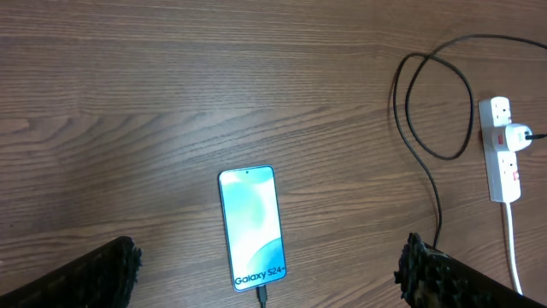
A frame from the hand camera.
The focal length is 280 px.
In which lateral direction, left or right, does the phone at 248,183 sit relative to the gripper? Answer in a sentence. I'm going with left.
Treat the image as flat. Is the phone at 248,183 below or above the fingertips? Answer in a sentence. In the image, the phone at 248,183 is above the fingertips.
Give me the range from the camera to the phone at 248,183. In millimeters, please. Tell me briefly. Maybe 369 mm.
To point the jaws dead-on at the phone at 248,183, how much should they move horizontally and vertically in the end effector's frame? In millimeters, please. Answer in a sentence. The gripper should go 34 mm to the left and 125 mm down.
